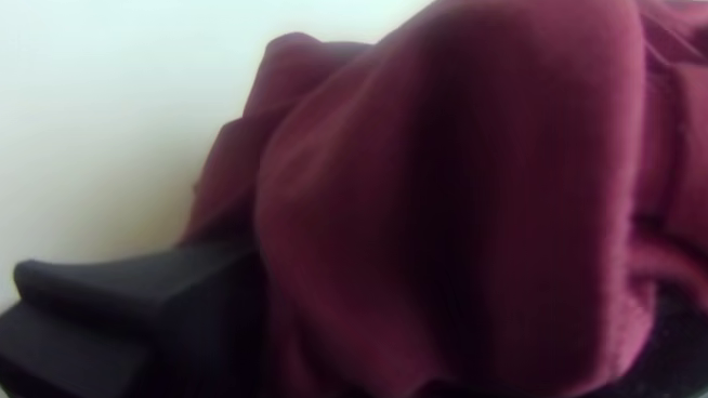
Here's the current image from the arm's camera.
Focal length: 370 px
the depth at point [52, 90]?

It's 31.3 centimetres away.

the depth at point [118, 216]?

It's 43.5 centimetres away.

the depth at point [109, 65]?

It's 32.5 centimetres away.

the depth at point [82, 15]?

It's 28.2 centimetres away.

